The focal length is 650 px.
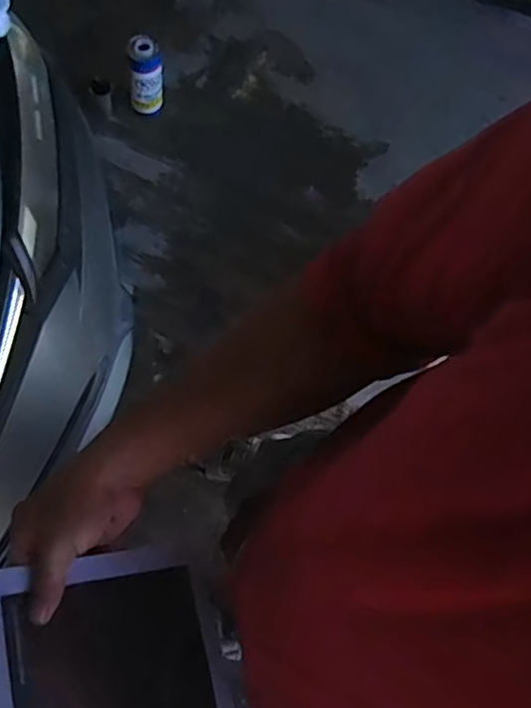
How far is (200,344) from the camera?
4.956 ft

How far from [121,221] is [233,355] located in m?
1.167

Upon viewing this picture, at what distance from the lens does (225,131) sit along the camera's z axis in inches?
66.94

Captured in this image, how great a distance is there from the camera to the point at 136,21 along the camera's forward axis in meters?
1.650

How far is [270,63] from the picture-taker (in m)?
1.755

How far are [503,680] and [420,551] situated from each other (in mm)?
51

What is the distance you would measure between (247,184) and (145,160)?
26.7 cm

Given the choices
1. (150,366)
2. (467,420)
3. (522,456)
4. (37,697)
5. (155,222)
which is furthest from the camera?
(155,222)

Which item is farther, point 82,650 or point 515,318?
point 82,650

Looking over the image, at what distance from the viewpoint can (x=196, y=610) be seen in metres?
0.539

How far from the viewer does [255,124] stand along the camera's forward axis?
170.9 cm

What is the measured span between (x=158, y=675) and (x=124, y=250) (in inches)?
45.71

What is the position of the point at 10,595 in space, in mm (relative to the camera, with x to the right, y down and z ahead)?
(-191, 180, 466)

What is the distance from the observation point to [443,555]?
263 millimetres

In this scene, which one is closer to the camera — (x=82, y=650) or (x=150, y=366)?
(x=82, y=650)

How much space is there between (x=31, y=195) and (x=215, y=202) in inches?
34.40

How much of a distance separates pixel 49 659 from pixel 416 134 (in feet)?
5.319

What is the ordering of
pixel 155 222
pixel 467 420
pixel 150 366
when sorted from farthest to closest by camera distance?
pixel 155 222, pixel 150 366, pixel 467 420

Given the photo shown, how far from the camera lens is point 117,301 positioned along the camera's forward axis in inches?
48.72

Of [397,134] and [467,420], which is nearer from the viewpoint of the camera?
[467,420]

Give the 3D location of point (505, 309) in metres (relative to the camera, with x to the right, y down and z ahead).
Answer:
(0.086, -0.016, 0.254)

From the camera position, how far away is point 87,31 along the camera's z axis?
1.952 m

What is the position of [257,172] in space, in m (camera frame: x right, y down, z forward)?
(-0.029, -0.468, 1.691)
